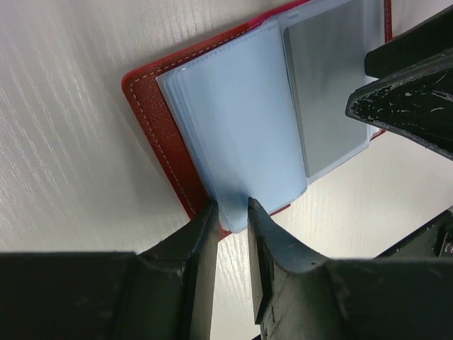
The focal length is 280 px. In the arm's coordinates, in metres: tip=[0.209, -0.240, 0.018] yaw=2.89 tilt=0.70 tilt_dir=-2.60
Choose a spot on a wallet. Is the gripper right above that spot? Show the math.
Wallet: at (239, 112)
Going straight down, the gripper lands at: (231, 205)
Offset right in the image ≈ 0.004 m
Offset up in the image ≈ 0.050 m
Image right, in the arm's axes = (cos(yaw), sin(yaw)) = (cos(2.89), sin(2.89)) = (-0.969, 0.249)
Image up, in the arm's axes = (-sin(yaw), cos(yaw)) = (-0.249, -0.969)
Move = offset right × image right + offset up × image up = 0.004 × (-0.969, 0.249) + 0.050 × (-0.249, -0.969) = (-0.016, -0.047) m
Target = tip + move = (0.209, -0.240) + (-0.016, -0.047) = (0.193, -0.287) m
Distance to move = √((-0.016)² + (-0.047)²) = 0.050 m
Lined up (within 0.02 m)? 0.050 ≥ 0.02, so no
